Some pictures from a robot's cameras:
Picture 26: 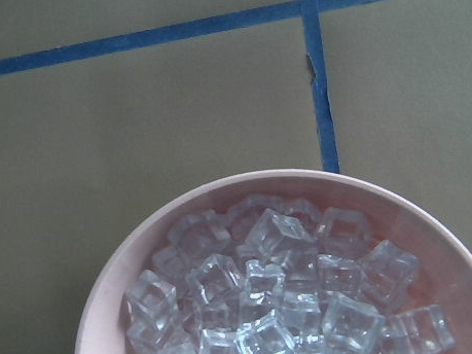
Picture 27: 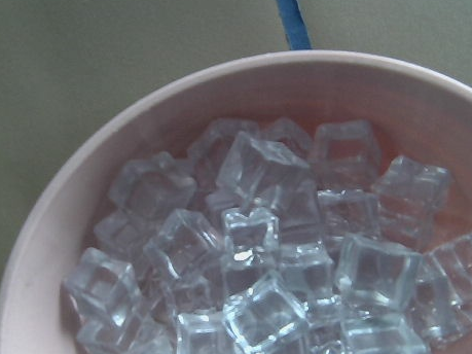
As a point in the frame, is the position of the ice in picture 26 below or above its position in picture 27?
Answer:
Below.
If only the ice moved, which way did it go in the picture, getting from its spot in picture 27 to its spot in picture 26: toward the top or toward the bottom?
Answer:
Toward the bottom.
